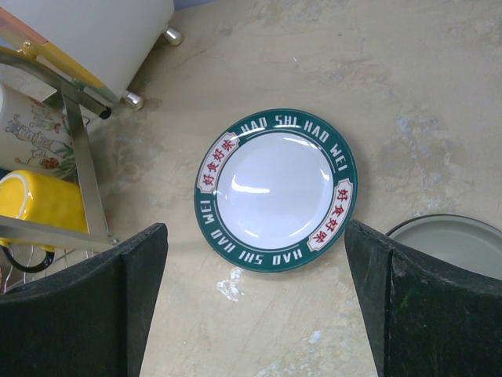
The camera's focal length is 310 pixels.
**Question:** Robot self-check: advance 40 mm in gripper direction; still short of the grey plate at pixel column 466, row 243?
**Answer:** yes

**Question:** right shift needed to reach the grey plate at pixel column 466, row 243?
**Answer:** yes

